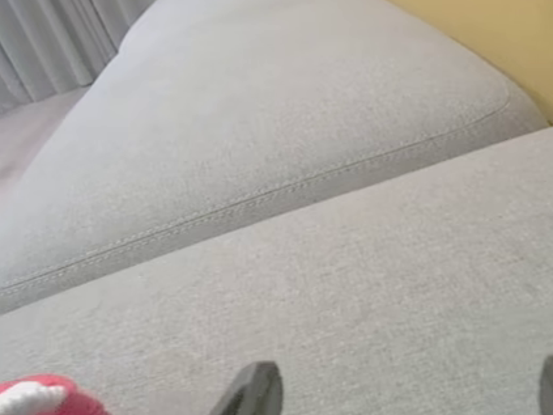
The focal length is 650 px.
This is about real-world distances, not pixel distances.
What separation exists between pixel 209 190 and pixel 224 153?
1.74 inches

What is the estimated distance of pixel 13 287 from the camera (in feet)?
1.854

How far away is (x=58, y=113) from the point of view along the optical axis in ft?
10.759

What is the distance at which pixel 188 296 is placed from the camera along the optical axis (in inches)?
12.50

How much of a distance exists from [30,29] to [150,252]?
11.169 ft

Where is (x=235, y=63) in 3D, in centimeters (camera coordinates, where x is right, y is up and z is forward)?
(-4.3, 16.5, 82.2)

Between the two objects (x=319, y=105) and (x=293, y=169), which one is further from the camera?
(x=319, y=105)

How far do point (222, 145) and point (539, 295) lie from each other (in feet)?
1.359

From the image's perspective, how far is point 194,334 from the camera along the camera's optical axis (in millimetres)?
278

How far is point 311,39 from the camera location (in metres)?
0.832

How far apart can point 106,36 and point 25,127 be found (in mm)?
712

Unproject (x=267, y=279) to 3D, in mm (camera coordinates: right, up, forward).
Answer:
(-4, -33, 304)

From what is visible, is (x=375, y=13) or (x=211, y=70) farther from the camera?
(x=375, y=13)

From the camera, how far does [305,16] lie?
3.311ft

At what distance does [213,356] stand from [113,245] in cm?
32.1

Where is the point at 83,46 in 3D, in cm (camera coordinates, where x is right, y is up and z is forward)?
(-95.1, 78.8, 368.9)

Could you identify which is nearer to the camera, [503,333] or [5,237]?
[503,333]

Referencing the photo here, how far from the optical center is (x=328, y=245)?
0.320 m

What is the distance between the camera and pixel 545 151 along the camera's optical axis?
1.136 ft

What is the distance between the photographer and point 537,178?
1.025 feet

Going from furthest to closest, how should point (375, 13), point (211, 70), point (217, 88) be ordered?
1. point (375, 13)
2. point (211, 70)
3. point (217, 88)

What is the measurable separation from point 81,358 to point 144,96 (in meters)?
0.588

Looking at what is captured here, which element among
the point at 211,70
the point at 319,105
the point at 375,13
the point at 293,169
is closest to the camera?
the point at 293,169
